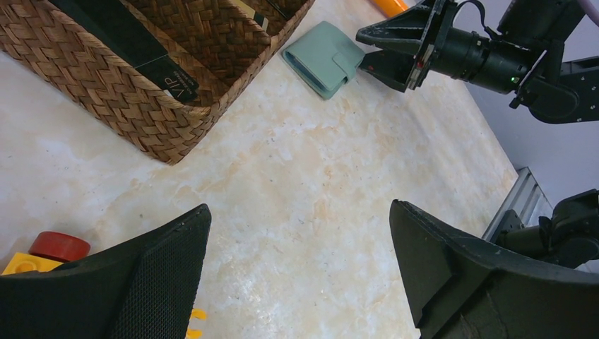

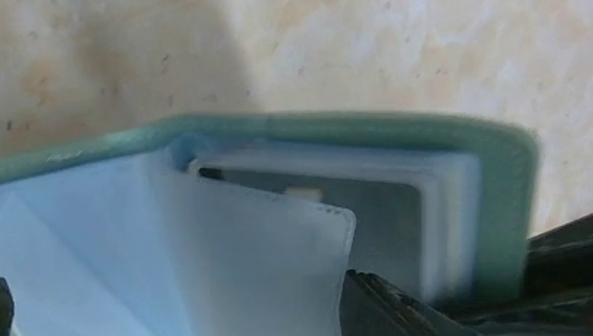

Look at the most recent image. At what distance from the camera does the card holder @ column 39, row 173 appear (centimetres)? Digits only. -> 15.3
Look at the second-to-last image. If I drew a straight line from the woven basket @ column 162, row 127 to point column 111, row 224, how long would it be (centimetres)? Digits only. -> 7.6
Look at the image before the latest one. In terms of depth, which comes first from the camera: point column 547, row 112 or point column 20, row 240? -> point column 20, row 240
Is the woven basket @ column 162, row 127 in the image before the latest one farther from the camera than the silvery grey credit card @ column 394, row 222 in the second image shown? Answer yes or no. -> Yes.
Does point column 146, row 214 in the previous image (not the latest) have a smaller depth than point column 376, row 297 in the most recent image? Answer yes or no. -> No.
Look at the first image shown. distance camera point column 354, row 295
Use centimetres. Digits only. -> 30.4
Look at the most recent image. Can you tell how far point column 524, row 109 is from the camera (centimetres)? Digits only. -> 35.2
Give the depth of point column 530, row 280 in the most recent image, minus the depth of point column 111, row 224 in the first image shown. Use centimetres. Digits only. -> -4.8
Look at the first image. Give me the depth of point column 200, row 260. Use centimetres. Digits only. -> 13.1
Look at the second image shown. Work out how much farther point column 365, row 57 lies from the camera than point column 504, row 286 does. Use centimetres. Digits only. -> 13.3
